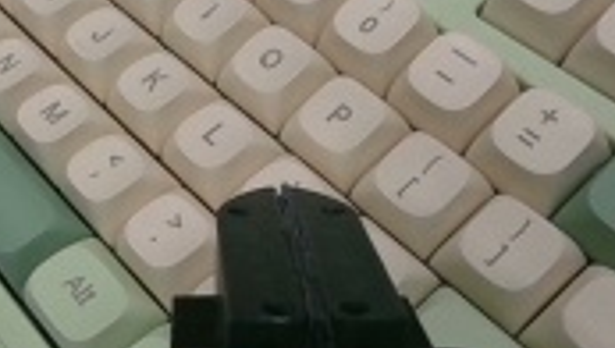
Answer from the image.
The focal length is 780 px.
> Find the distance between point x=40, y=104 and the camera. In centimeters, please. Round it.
15 cm.
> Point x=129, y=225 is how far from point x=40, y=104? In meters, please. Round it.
0.04 m.
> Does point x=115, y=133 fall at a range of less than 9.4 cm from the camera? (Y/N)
N.
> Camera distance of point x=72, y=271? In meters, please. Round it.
0.13 m.
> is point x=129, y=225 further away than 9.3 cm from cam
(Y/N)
Y.
